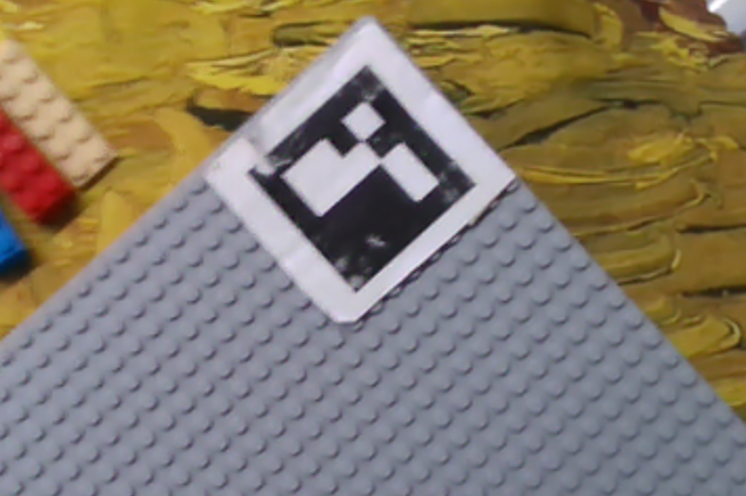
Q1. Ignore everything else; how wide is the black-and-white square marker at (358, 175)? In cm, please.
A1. 7.0 cm.

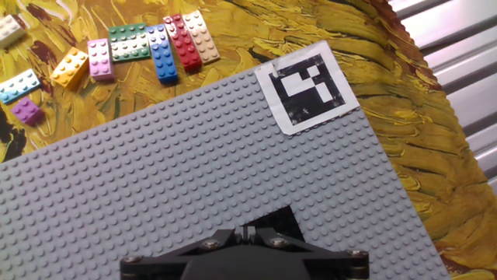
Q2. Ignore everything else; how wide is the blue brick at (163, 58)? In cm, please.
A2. 1.5 cm.

